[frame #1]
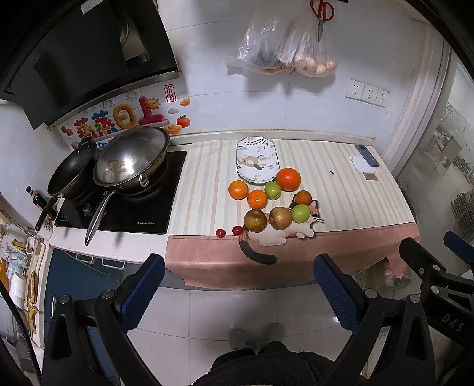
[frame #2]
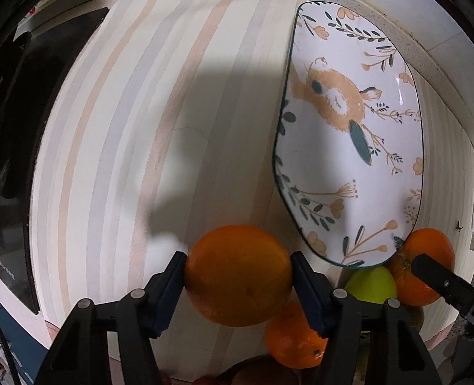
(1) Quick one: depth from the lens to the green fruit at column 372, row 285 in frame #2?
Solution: 10.8 centimeters
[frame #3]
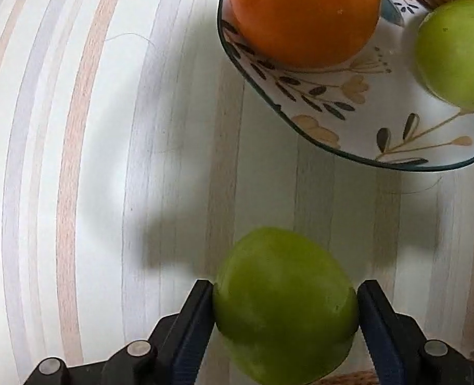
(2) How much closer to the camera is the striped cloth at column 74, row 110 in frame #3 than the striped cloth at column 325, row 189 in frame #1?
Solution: 46.4 centimeters
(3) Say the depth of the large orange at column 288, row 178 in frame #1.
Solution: 57.6 centimeters
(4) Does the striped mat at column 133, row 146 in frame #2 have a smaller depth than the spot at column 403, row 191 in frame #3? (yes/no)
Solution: Yes
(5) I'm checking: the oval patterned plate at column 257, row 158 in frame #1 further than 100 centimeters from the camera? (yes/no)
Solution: No
